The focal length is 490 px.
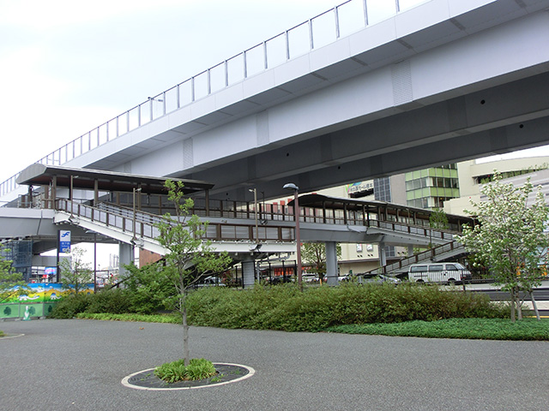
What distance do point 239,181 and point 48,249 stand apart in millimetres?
35692

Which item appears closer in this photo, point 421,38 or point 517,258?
point 517,258

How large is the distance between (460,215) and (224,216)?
154 ft

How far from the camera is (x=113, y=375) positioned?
9.38 m

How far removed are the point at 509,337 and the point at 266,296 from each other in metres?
8.37

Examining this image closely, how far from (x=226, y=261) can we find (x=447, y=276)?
2201 centimetres

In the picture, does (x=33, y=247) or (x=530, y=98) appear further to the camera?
(x=33, y=247)

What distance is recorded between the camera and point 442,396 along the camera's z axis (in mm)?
6867

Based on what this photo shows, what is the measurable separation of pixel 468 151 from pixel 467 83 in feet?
26.9

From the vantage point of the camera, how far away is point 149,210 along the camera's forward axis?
40.2m

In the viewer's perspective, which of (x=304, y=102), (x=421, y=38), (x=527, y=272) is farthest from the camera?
(x=304, y=102)

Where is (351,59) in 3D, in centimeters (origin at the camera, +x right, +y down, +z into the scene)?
(293, -559, 1872)

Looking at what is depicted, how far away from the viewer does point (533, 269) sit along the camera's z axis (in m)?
13.6

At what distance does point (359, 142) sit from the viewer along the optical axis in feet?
77.5

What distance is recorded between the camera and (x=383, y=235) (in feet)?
169

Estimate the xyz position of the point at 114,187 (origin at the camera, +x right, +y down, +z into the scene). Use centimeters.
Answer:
(-1164, -128, 3566)

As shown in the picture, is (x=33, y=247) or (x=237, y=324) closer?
(x=237, y=324)

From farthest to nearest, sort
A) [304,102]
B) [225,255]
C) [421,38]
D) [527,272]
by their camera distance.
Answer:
[304,102] > [421,38] > [527,272] > [225,255]

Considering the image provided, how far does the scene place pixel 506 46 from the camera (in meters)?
15.9

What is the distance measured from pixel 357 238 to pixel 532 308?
3182 cm

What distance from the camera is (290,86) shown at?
21109 millimetres

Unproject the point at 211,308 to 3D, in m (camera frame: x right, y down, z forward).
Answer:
(-2.41, 3.95, 18.72)

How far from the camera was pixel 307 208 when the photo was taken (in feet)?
179
